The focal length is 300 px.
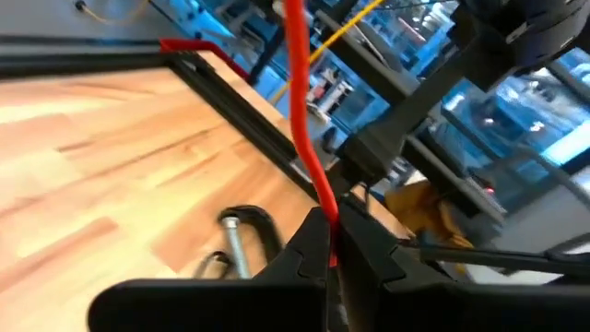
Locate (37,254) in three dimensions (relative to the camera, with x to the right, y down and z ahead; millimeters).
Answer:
(-203, 66, 230)

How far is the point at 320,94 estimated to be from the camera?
10.813 feet

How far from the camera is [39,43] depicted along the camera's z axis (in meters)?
1.513

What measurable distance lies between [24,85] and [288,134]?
41.4 centimetres

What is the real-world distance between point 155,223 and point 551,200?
1.331 metres

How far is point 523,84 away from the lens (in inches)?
114.36

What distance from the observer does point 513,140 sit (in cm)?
308.8

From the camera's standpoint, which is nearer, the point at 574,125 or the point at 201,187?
the point at 201,187

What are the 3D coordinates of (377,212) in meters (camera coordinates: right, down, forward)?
(0.169, 0.093, 0.634)

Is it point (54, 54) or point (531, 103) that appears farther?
point (531, 103)

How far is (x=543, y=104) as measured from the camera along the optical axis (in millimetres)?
2900

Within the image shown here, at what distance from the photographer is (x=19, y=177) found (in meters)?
0.260

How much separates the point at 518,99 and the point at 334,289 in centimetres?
347.4

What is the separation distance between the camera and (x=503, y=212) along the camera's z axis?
32.07 inches

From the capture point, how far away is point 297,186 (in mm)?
524

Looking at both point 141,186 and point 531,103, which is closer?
point 141,186

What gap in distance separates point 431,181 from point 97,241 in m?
0.798
